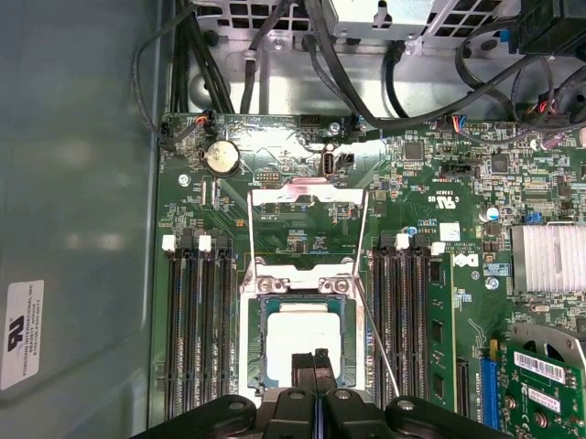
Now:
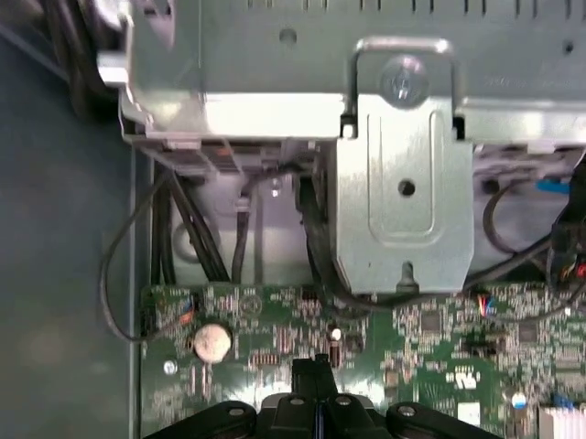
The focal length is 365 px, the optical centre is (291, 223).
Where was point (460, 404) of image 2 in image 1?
[441, 224]
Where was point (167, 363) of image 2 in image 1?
[181, 176]
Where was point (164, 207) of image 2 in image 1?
[183, 58]
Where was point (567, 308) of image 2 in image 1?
[532, 144]
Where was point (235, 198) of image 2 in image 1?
[244, 51]
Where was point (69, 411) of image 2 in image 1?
[107, 133]
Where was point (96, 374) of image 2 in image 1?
[126, 137]
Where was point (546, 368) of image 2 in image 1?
[516, 194]
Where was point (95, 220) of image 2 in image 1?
[132, 14]
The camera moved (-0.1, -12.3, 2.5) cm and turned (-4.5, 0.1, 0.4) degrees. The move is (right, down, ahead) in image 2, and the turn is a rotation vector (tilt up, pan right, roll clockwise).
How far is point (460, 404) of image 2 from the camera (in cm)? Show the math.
Same point in image 1: (441, 224)
Lens distortion: small
Corrected for the turn = (441, 224) rotated by (4.5, -0.1, -0.4) degrees = (441, 194)
Parallax in y = 194 − 404 = -210 px
Pixels from centre = 194 − 223 = -29 px
Depth = (focal length × move down − pixels from centre × move ahead) / parallax = (365 × (-12.3) − (-29) × 2.5) / (-210) = (-4489.5 − (-72.5)) / (-210) = -4417 / (-210) = 21.0 cm
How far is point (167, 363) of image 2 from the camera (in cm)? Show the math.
Same point in image 1: (181, 176)
Lens distortion: small
Corrected for the turn = (181, 176) rotated by (4.5, -0.1, -0.4) degrees = (178, 147)
Parallax in y = 147 − 363 = -216 px
Pixels from centre = 147 − 223 = -76 px
Depth = (focal length × move down − pixels from centre × move ahead) / parallax = (365 × (-12.3) − (-76) × 2.5) / (-216) = (-4489.5 − (-190)) / (-216) = -4299.5 / (-216) = 19.9 cm
